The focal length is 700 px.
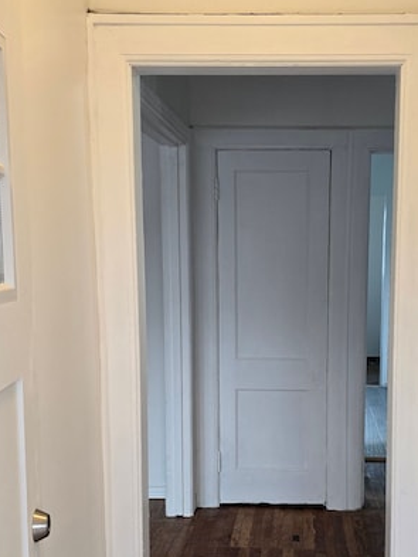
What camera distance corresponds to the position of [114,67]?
2029 mm

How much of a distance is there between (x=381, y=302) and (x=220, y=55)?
291 inches

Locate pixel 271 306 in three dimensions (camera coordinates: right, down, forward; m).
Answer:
(0.35, 0.16, 3.83)

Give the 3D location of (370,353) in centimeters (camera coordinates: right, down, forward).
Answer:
(227, 106, 957)

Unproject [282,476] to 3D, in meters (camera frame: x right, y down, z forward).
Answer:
(0.42, 1.13, 3.87)

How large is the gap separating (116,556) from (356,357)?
80.6 inches

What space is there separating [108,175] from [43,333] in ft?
1.98

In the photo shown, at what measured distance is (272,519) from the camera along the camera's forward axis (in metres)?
3.73

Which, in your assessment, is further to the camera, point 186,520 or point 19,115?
point 186,520

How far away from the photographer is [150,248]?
393 cm

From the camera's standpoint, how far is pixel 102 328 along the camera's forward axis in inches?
80.8

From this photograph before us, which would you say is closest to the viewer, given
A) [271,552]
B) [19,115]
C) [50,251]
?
[19,115]

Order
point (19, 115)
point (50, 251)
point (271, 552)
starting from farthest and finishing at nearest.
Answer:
point (271, 552) → point (50, 251) → point (19, 115)

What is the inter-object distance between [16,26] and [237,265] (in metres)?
2.69

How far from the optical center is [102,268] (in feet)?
6.74

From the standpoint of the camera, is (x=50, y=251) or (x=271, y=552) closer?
(x=50, y=251)

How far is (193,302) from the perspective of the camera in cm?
378

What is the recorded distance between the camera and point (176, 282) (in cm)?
371

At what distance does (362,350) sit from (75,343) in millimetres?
2267

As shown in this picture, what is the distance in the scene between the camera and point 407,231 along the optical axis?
1.96 meters

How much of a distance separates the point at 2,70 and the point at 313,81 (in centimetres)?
279

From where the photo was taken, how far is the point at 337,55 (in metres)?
1.96

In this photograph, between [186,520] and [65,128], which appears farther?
[186,520]
